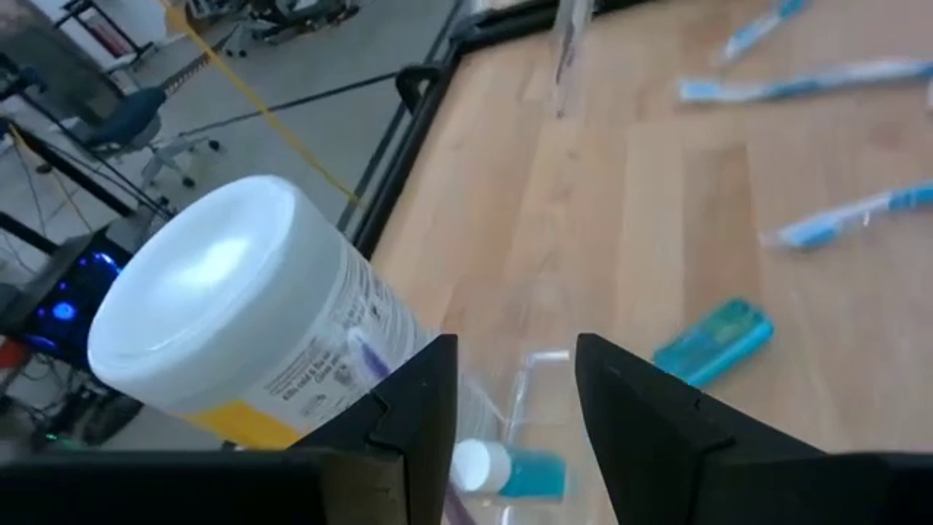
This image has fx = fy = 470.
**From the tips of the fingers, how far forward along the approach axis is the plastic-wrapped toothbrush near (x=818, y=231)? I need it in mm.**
200

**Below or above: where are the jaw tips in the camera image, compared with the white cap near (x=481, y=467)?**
Above

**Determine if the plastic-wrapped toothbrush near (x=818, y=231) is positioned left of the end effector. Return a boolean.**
False

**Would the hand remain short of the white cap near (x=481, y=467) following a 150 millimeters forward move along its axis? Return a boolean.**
False

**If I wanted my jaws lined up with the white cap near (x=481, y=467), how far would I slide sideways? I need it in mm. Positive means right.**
-5

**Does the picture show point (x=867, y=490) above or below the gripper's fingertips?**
Below

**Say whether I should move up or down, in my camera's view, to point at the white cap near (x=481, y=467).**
down

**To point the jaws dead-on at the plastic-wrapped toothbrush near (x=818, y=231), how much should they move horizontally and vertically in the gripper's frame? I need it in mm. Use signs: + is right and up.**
[217, -27]

